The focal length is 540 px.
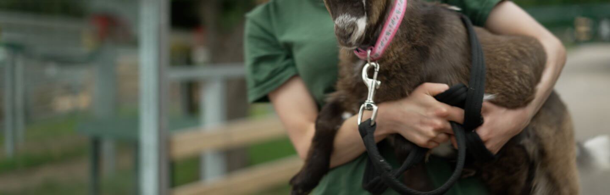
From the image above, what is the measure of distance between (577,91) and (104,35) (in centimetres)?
473

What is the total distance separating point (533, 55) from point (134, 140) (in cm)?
333

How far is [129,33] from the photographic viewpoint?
5.44 m

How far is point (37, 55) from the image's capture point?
4.30m

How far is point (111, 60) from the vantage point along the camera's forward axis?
5.12 meters

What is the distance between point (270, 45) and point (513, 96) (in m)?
0.88

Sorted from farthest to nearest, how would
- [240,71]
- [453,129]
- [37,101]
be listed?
[240,71] > [37,101] > [453,129]

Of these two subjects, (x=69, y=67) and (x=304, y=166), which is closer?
(x=304, y=166)

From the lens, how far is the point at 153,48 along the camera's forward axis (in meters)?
3.68

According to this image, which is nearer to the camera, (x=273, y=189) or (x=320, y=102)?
(x=320, y=102)

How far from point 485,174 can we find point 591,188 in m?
1.46

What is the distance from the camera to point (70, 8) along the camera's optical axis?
16.3 ft

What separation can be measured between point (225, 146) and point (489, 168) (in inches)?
135

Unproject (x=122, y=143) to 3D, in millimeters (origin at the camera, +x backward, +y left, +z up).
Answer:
(-5738, 1951, -486)

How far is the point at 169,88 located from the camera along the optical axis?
5.43 metres

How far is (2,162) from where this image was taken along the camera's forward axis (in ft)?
12.5

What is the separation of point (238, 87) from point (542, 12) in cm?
637

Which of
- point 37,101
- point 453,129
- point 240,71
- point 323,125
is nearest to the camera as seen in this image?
point 453,129

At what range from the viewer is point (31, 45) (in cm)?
425

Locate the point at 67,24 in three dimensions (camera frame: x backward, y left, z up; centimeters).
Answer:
(-491, 217, 66)

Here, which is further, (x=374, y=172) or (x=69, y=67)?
(x=69, y=67)

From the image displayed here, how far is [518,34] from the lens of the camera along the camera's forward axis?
6.34 feet

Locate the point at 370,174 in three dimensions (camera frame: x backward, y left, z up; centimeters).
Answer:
(-172, -21, -25)
